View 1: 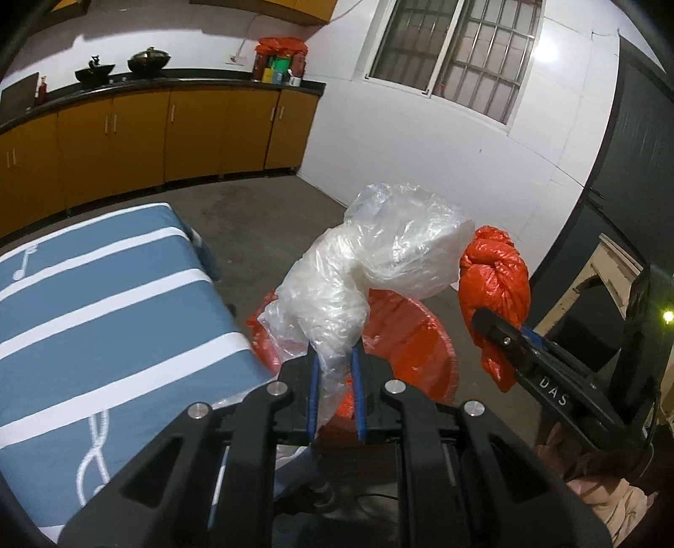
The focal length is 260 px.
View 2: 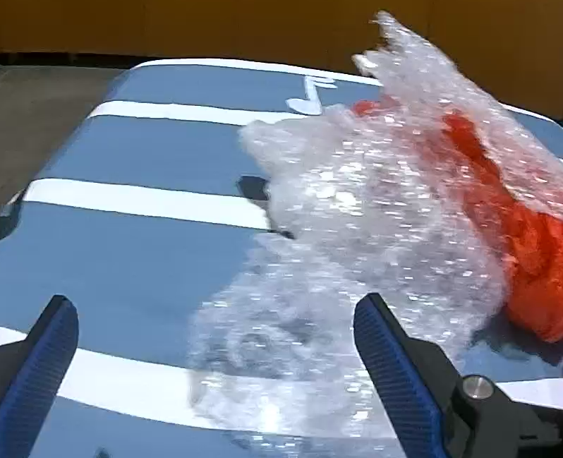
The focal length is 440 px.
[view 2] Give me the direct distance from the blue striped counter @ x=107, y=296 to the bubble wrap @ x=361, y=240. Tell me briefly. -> I'd say 13.2 cm.
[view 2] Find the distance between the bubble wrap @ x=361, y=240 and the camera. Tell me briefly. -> It's 21.3 cm away.
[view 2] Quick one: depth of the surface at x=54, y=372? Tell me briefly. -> I'd say 8.9 cm.
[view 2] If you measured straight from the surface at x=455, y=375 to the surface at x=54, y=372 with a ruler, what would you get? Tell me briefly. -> Somewhere around 9.0 cm.
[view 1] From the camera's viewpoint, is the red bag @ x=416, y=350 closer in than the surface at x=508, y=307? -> No
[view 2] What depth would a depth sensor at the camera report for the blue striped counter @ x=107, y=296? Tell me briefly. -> Roughly 20.9 cm from the viewpoint.
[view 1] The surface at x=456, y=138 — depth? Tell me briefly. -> Close to 118.3 cm.
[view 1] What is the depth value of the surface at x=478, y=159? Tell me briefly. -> Around 113.8 cm.
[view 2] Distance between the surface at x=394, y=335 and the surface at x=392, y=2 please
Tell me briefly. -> Looks like 166.7 cm.
